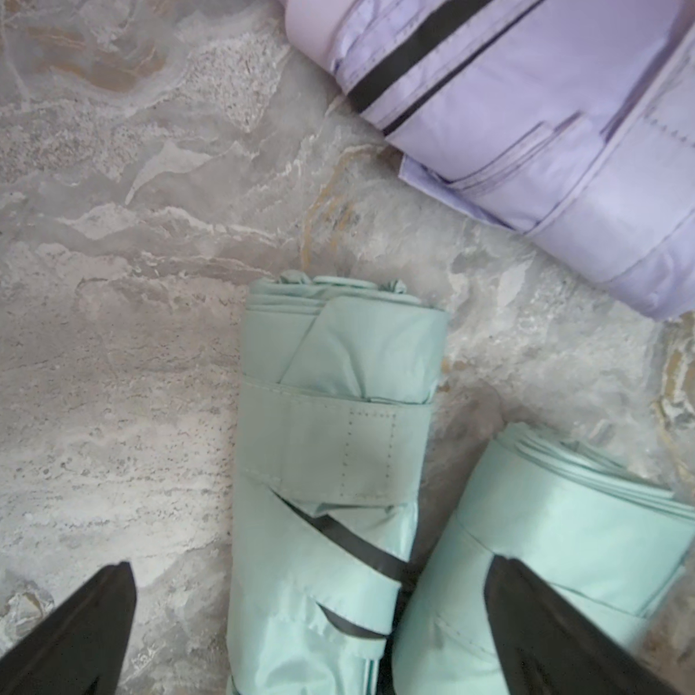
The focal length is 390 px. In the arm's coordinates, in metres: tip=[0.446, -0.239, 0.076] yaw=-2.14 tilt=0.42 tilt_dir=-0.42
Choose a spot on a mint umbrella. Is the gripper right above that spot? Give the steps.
Mint umbrella: pixel (330, 456)
Where the gripper would land: (316, 525)
Error right in the image ~ 0.005 m
Error up in the image ~ 0.021 m
Image right, in the arm's axes = (cos(yaw), sin(yaw)) = (cos(-2.14), sin(-2.14)) = (-0.539, -0.842)
Image up, in the arm's axes = (-sin(yaw), cos(yaw)) = (0.842, -0.539)
Move = error right * image right + error up * image up = 0.005 * (-0.539, -0.842) + 0.021 * (0.842, -0.539) = (0.015, -0.016) m
New position = tip + move = (0.446, -0.239) + (0.015, -0.016) = (0.461, -0.255) m
Distance to move = sqrt(0.015**2 + (-0.016)**2) = 0.022 m
Lined up (within 0.02 m)? 0.022 >= 0.02, so no
